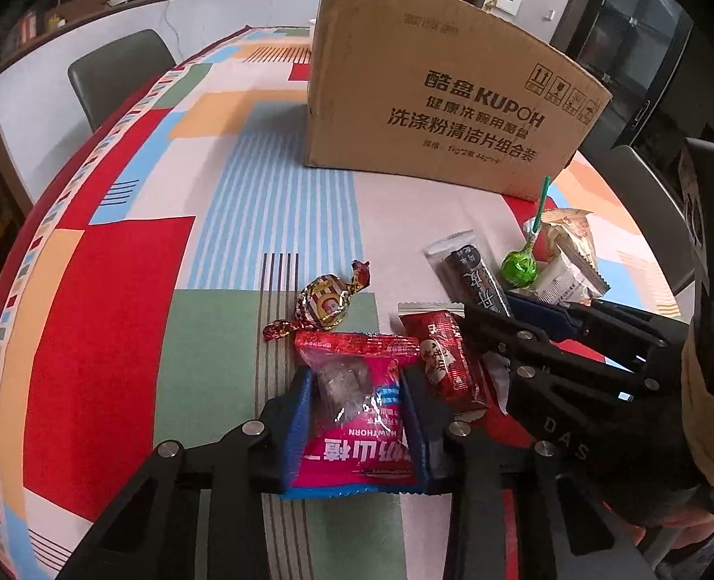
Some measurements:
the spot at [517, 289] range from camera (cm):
17.1
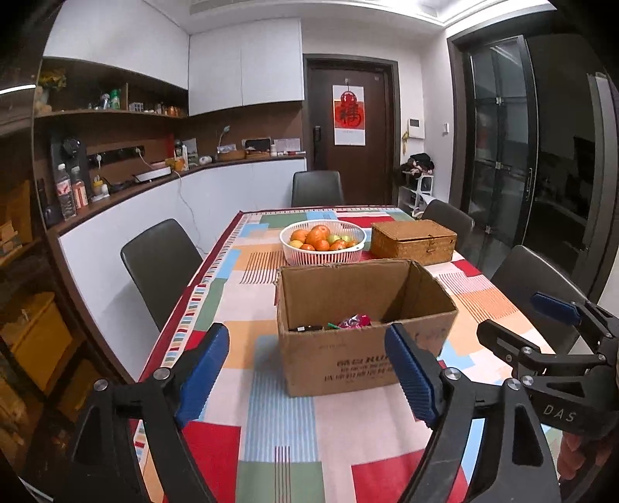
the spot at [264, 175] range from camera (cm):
192.7
